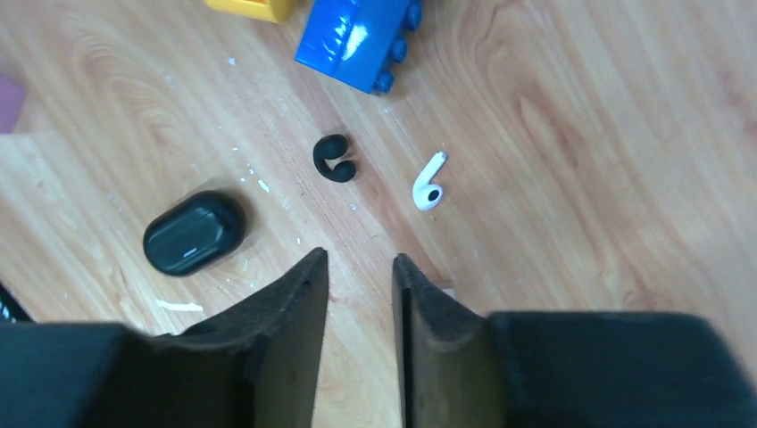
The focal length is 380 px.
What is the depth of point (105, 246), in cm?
25.2
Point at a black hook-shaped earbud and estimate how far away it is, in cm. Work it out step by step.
Pixel: (329, 149)
Endpoints: (325, 136), (341, 182)
Apparent size = √((341 - 325)² + (182 - 136)²) = 49 px
Physical size ≈ 2.6 cm
Distance from the camera = focal length · physical size / apparent size = 380 · 2.6 / 49 = 20.2 cm
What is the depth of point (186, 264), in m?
0.220
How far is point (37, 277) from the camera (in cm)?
26.6
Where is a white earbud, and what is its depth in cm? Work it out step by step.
Pixel: (427, 192)
Endpoints: (425, 210), (431, 158)
Apparent size = √((431 - 425)² + (210 - 158)²) = 52 px
Physical size ≈ 2.9 cm
Distance from the camera = focal length · physical size / apparent size = 380 · 2.9 / 52 = 21.2 cm
